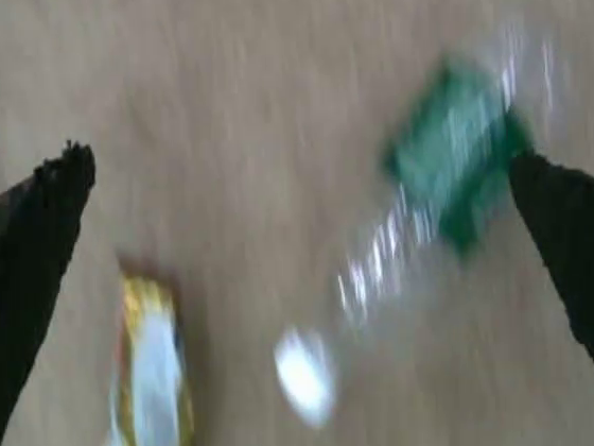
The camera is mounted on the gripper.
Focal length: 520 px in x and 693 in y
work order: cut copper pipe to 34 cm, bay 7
- The bottle near [433, 198] — depth? Reply in plain English.
- In this image, the depth of the bottle near [433, 198] is roughly 25.1 cm.
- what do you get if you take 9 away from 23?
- 23 minus 9 is 14.
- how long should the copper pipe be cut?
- it should be cut to 34 cm.
- Determine whether the surface at [451, 361] is positioned at a distance of less than 18 cm from the camera.
- no
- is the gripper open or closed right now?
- the gripper is open.
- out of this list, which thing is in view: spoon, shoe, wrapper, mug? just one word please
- wrapper
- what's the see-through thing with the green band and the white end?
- a plastic bottle
